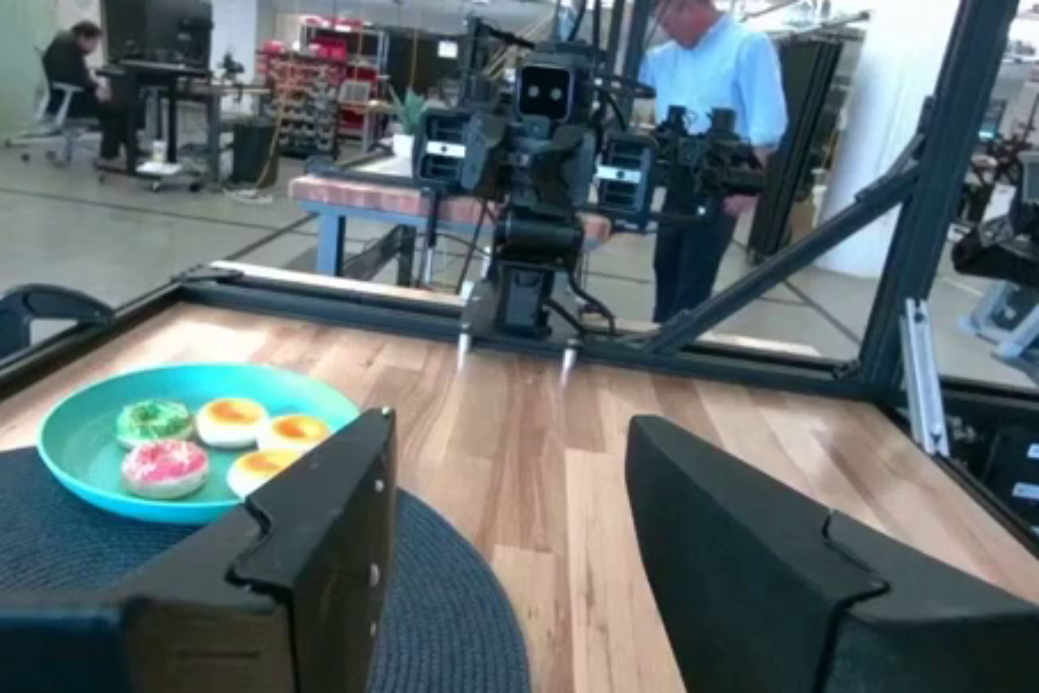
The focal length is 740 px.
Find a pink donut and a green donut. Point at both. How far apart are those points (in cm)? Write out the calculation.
Pink donut: pixel (168, 465), depth ≈ 44.7 cm
Green donut: pixel (152, 419), depth ≈ 49.9 cm
Gap across the image ≈ 3.8 cm
Depth gap = 49.9 - 44.7 = 5.2 cm
Distance = √(gap across the image² + depth gap²) = √(3.8² + 5.2²) = 6.4 cm
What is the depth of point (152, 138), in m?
4.826
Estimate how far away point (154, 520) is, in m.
0.402
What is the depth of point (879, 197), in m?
0.705
